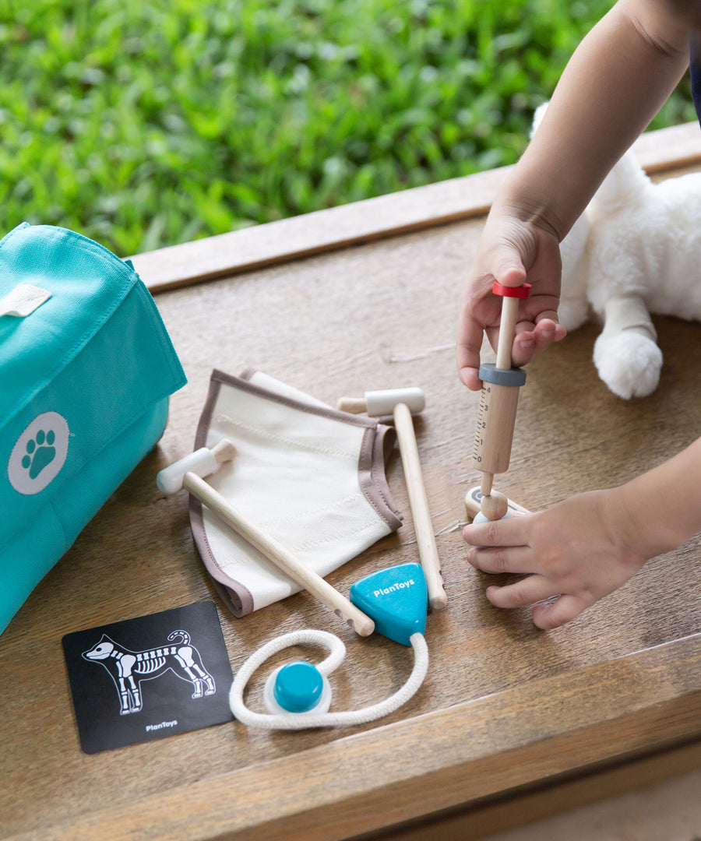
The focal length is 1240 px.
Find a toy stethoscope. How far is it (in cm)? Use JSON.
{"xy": [311, 681], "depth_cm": 66.0}
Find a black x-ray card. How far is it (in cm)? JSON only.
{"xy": [149, 677], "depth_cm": 69.2}
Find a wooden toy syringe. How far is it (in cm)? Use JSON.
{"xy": [499, 406], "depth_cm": 69.7}
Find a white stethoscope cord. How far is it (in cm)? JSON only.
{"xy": [325, 670], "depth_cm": 67.2}
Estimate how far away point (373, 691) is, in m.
0.682
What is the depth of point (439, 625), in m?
0.710
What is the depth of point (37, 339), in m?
0.694
